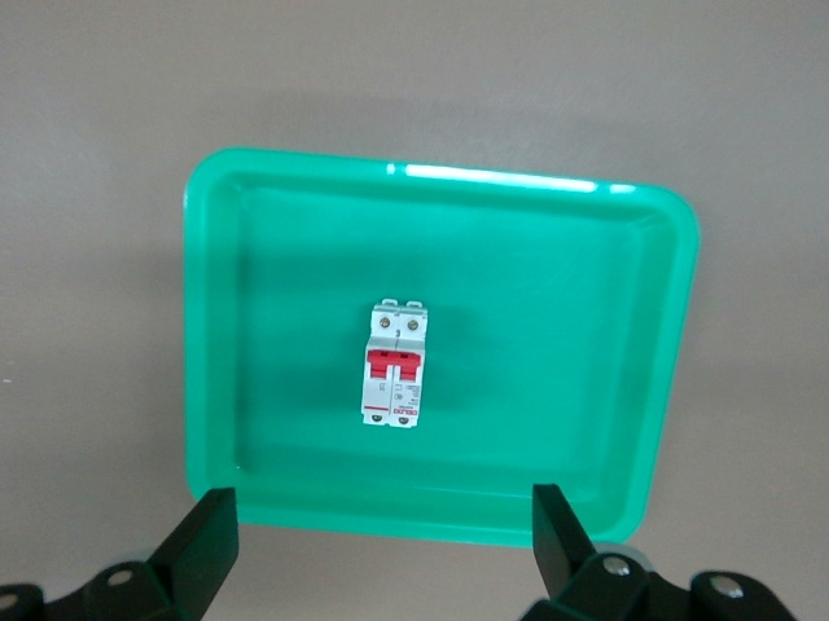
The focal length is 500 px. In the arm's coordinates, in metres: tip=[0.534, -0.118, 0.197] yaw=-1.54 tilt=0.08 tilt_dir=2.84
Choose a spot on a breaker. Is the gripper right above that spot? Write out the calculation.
Breaker: at (395, 349)
Where the gripper would land: (402, 370)
Offset right in the image ~ -0.004 m
Offset up in the image ~ 0.012 m
Image right, in the arm's axes = (cos(yaw), sin(yaw)) = (cos(-1.54), sin(-1.54)) = (0.031, -1.000)
Image up, in the arm's axes = (-sin(yaw), cos(yaw)) = (1.000, 0.031)
Move = offset right * image right + offset up * image up = -0.004 * (0.031, -1.000) + 0.012 * (1.000, 0.031) = (0.012, 0.004) m
New position = tip + move = (0.534, -0.118) + (0.012, 0.004) = (0.546, -0.114) m
Length of the move = sqrt(0.012**2 + 0.004**2) = 0.013 m
Lined up (within 0.02 m)? 0.013 < 0.02, so yes
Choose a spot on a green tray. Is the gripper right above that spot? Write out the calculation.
Green tray: at (551, 281)
Where the gripper would land: (402, 370)
Offset right in the image ~ 0.101 m
Offset up in the image ~ 0.044 m
Image right, in the arm's axes = (cos(yaw), sin(yaw)) = (cos(-1.54), sin(-1.54)) = (0.031, -1.000)
Image up, in the arm's axes = (-sin(yaw), cos(yaw)) = (1.000, 0.031)
Move = offset right * image right + offset up * image up = 0.101 * (0.031, -1.000) + 0.044 * (1.000, 0.031) = (0.047, -0.100) m
New position = tip + move = (0.534, -0.118) + (0.047, -0.100) = (0.581, -0.218) m
Length of the move = sqrt(0.047**2 + (-0.100)**2) = 0.110 m
Lined up (within 0.02 m)? 0.110 >= 0.02, so no
